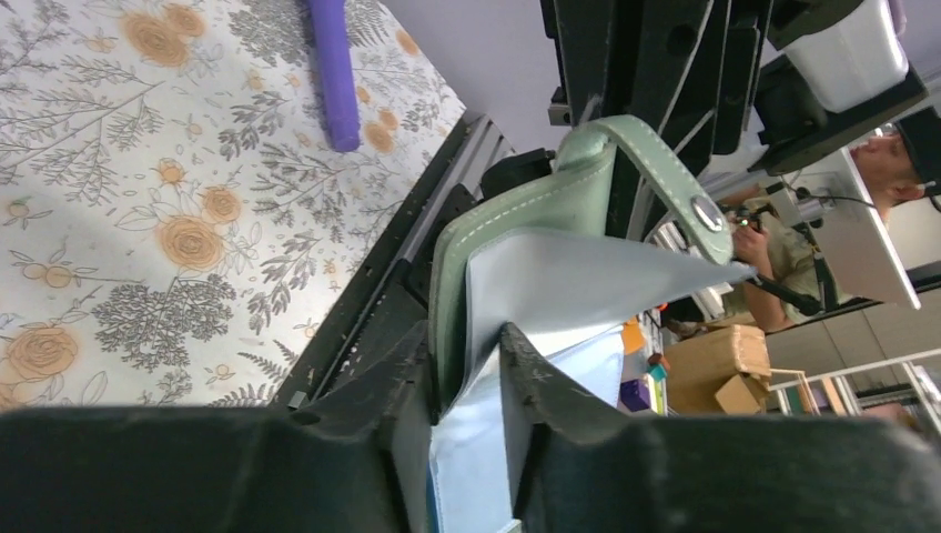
[request] Give the distance from the end effector fingertips to the purple bar seen at x=344, y=138. Use a full sentence.
[reply] From the fingertips, the distance to the purple bar seen at x=344, y=138 comes to 36.8 cm.
